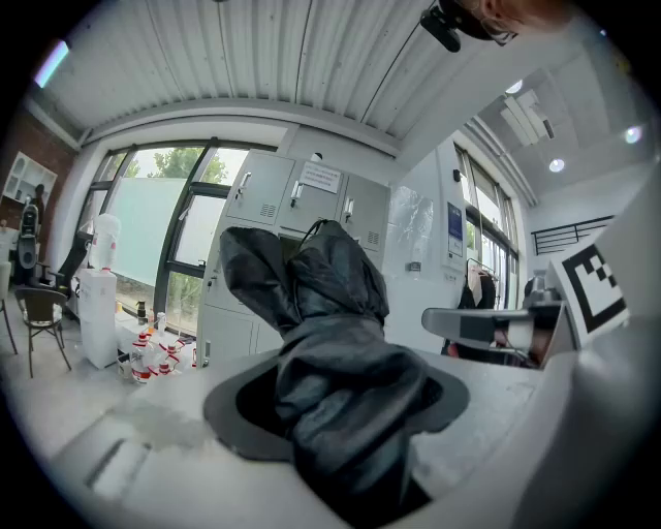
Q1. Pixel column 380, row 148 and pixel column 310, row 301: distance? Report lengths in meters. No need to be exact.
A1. Close to 1.90 meters.

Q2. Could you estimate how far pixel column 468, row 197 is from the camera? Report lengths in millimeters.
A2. Close to 2069 millimeters.

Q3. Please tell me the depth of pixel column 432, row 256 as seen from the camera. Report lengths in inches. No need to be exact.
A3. Close to 56 inches.

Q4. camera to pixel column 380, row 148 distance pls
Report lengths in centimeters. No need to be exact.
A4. Around 140 centimeters.

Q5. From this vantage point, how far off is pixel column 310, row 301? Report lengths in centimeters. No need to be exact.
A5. 10 centimeters from the camera.

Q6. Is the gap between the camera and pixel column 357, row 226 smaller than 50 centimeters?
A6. No

